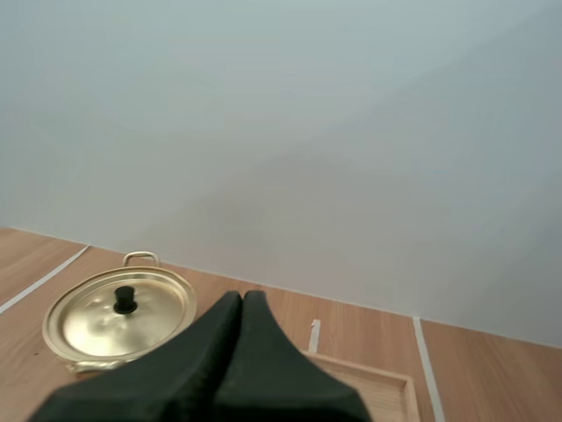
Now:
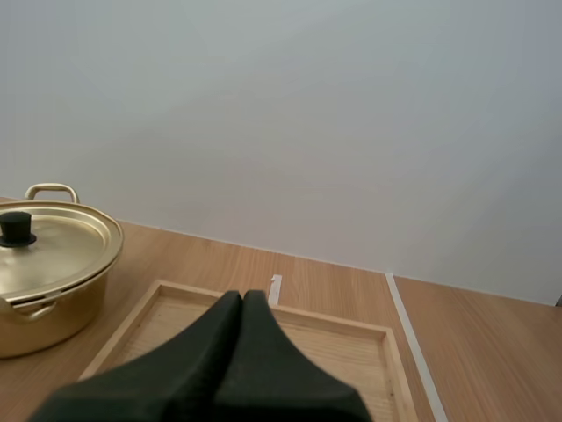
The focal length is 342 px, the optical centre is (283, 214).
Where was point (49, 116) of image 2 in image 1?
[133, 188]
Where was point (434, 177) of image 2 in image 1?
[454, 238]
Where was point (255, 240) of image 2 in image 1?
[298, 286]
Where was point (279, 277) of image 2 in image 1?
[318, 322]
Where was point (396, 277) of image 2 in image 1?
[422, 320]
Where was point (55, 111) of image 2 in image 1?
[138, 184]
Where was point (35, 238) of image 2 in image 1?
[137, 305]
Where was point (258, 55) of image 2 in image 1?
[299, 143]
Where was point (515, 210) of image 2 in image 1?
[532, 267]
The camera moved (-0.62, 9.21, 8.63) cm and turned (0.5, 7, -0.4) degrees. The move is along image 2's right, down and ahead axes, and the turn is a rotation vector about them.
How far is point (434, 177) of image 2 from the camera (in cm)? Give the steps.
Match in image 1: (454, 238)
Lens distortion: small
With the camera's turn undone = (454, 238) rotated by (-0.5, -7, 0.4) degrees = (404, 241)
Parallax in y = 241 − 177 = 64 px
Pixels from centre = 241 − 214 = 27 px
Depth = (focal length × move down − pixels from centre × move ahead) ÷ parallax = (342 × 9.21 − 27 × 8.63) ÷ 64 = (3149.82 − 233.01) ÷ 64 = 2916.81 ÷ 64 = 45.6 cm
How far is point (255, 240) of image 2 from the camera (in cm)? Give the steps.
Match in image 1: (298, 286)
Lens distortion: small
With the camera's turn undone = (298, 286) rotated by (-0.5, -7, 0.4) degrees = (256, 289)
Parallax in y = 289 − 240 = 49 px
Pixels from centre = 289 − 214 = 75 px
Depth = (focal length × move down − pixels from centre × move ahead) ÷ parallax = (342 × 9.21 − 75 × 8.63) ÷ 49 = (3149.82 − 647.25) ÷ 49 = 2502.57 ÷ 49 = 51.1 cm
